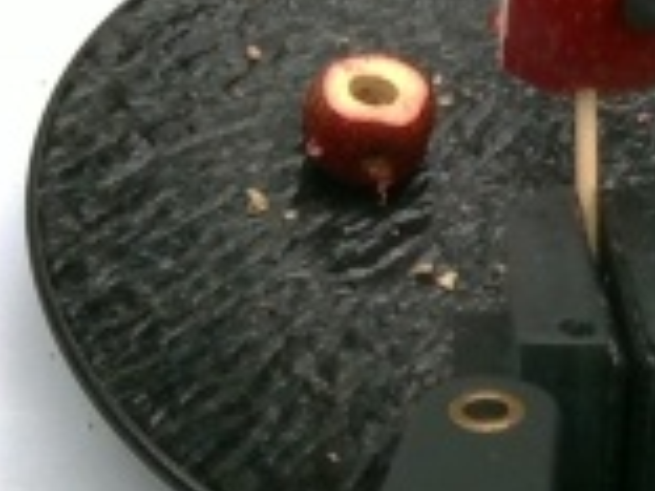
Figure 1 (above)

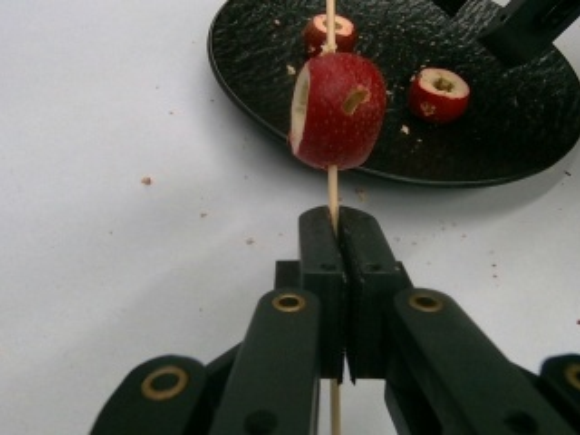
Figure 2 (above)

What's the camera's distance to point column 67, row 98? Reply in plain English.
Point column 67, row 98 is at a depth of 0.207 meters.
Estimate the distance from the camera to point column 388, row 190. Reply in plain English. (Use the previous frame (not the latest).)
The depth of point column 388, row 190 is 0.210 meters.
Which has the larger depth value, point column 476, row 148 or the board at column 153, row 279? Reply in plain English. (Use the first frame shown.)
Of the pair point column 476, row 148 and the board at column 153, row 279, the one farther out is point column 476, row 148.
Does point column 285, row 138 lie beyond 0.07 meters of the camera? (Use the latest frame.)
Yes
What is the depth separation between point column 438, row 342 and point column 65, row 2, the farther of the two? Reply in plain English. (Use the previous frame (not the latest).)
The depth offset of point column 65, row 2 relative to point column 438, row 342 is 0.079 meters.
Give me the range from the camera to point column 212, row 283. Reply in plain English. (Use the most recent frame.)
From the lens, point column 212, row 283 is about 0.150 meters away.
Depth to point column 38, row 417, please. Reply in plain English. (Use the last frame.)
The distance between the lens and point column 38, row 417 is 0.119 meters.
